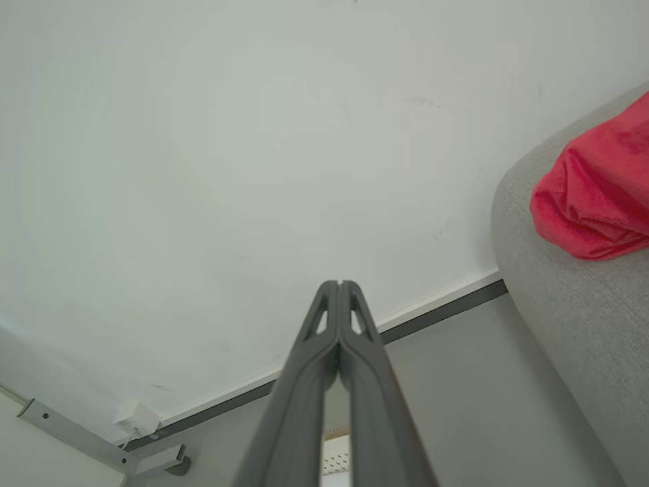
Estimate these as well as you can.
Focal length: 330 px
The z-distance from the camera to pixel (77, 101) is 544 mm.
The estimated depth of pixel (71, 93) from the camera is 538 mm.
The camera's distance to pixel (452, 354) is greater than its distance to pixel (458, 74) by 147 mm.
The range from the camera to pixel (581, 27) is 446 mm.
Of pixel (604, 336) and pixel (393, 30), the camera is farther from pixel (393, 30).
Measured in 3D, the distance from pixel (458, 74) to pixel (604, 336) is 413 mm.
